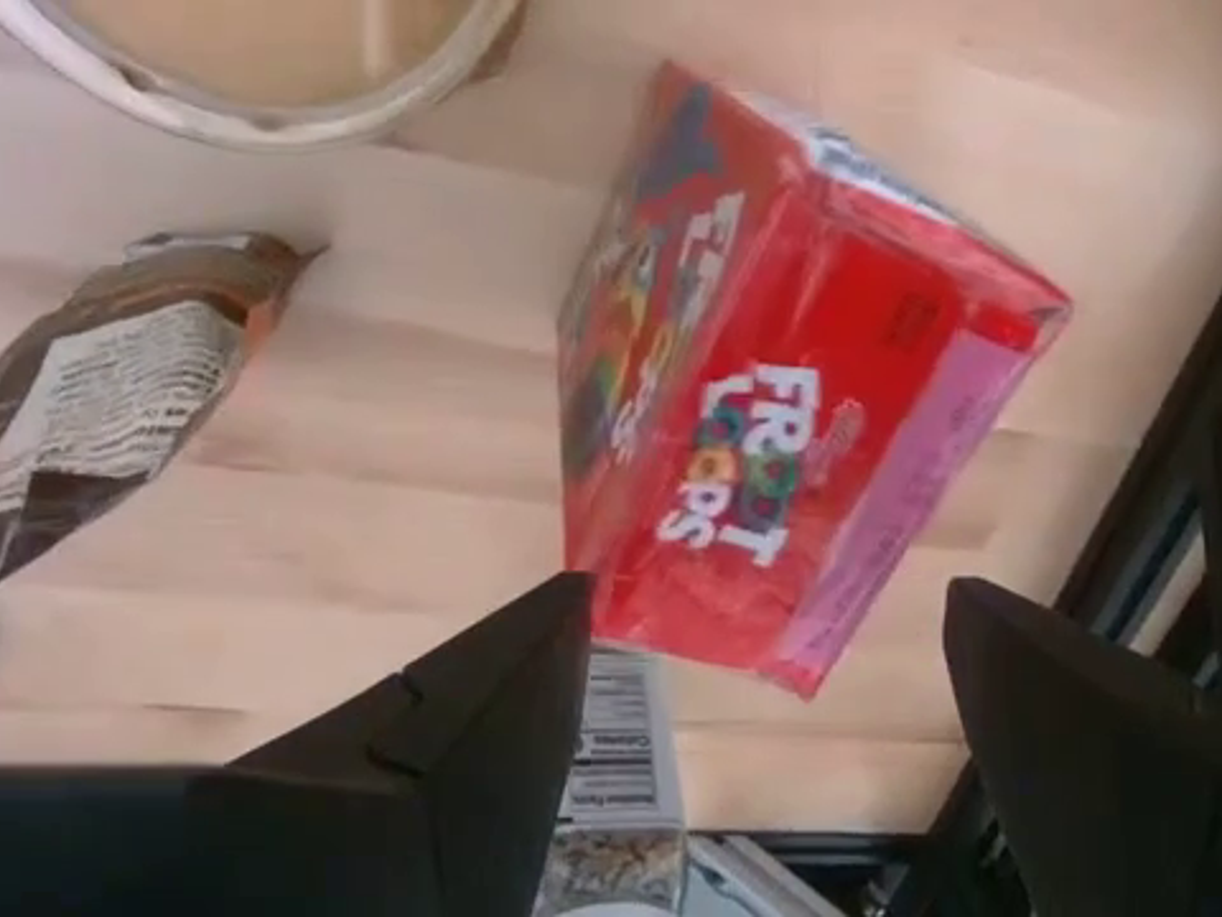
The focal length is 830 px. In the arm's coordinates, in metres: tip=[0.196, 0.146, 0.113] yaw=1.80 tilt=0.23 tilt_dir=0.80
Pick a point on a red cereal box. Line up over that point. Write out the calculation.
Red cereal box: at (775, 419)
Where the gripper would land: (779, 578)
Error right in the image ≈ -0.002 m
Error up in the image ≈ 0.023 m
Image right, in the arm's axes = (cos(yaw), sin(yaw)) = (cos(1.80), sin(1.80)) = (-0.227, 0.974)
Image up, in the arm's axes = (-sin(yaw), cos(yaw)) = (-0.974, -0.227)
Move = error right × image right + error up × image up = -0.002 × (-0.227, 0.974) + 0.023 × (-0.974, -0.227) = (-0.022, -0.007) m
New position = tip + move = (0.196, 0.146) + (-0.022, -0.007) = (0.174, 0.139) m
Length of the move = √((-0.022)² + (-0.007)²) = 0.023 m
Already lined up (within 0.02 m)? 0.023 ≥ 0.02, so no
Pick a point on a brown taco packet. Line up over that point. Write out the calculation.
Brown taco packet: at (75, 419)
Where the gripper would land: (779, 578)
Error right in the image ≈ -0.110 m
Error up in the image ≈ 0.007 m
Image right, in the arm's axes = (cos(yaw), sin(yaw)) = (cos(1.80), sin(1.80)) = (-0.227, 0.974)
Image up, in the arm's axes = (-sin(yaw), cos(yaw)) = (-0.974, -0.227)
Move = error right × image right + error up × image up = -0.110 × (-0.227, 0.974) + 0.007 × (-0.974, -0.227) = (0.018, -0.109) m
New position = tip + move = (0.196, 0.146) + (0.018, -0.109) = (0.214, 0.037) m
Length of the move = √(0.018² + (-0.109)²) = 0.110 m
Already lined up (within 0.02 m)? 0.110 ≥ 0.02, so no
